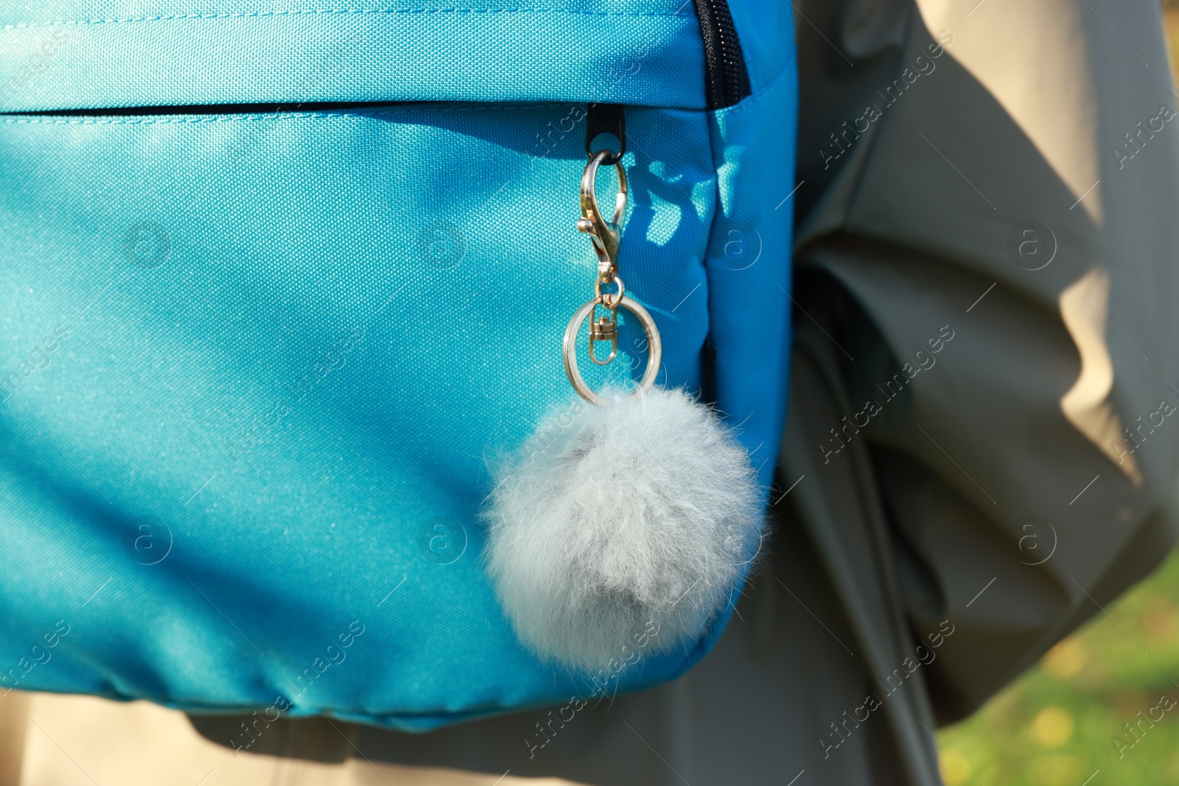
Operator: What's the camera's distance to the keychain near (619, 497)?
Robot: approximately 347 millimeters
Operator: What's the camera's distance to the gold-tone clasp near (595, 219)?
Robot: approximately 367 millimeters
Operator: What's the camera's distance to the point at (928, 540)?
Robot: approximately 467 millimeters
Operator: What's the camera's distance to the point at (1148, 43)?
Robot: approximately 419 millimeters
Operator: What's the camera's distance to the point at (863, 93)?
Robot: approximately 448 millimeters
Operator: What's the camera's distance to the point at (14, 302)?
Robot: approximately 394 millimeters
